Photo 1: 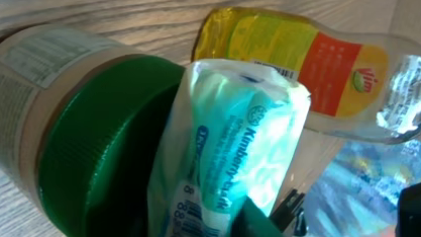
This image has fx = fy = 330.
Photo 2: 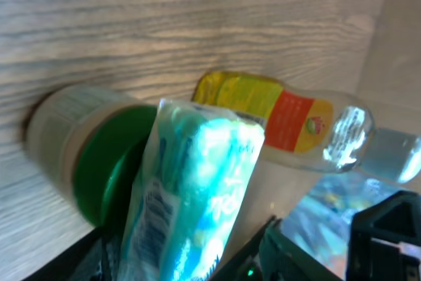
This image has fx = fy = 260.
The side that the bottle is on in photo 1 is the right.
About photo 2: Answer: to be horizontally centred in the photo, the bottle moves left.
